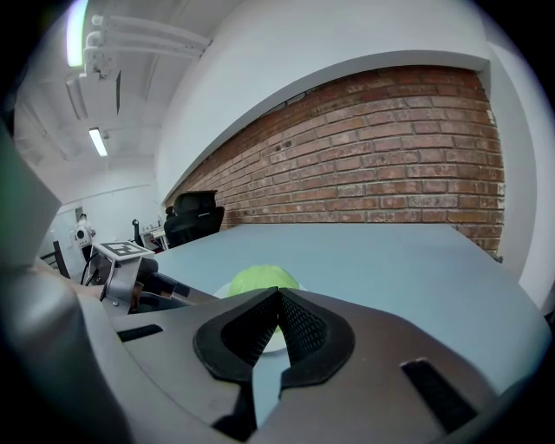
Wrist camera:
The cabbage @ 258,277 or the spot at pixel 378,126, which one's closer? Answer in a sentence.
Pretty sure it's the cabbage @ 258,277.
The spot at pixel 167,177 or the spot at pixel 175,269, which one's closer? Answer in a sentence.
Pretty sure it's the spot at pixel 175,269.
The spot at pixel 199,277 or the spot at pixel 293,247, which one's closer? Answer in a sentence.
Pretty sure it's the spot at pixel 199,277.
The spot at pixel 383,195 or the spot at pixel 220,316, which one's closer? Answer in a sentence.
Pretty sure it's the spot at pixel 220,316.
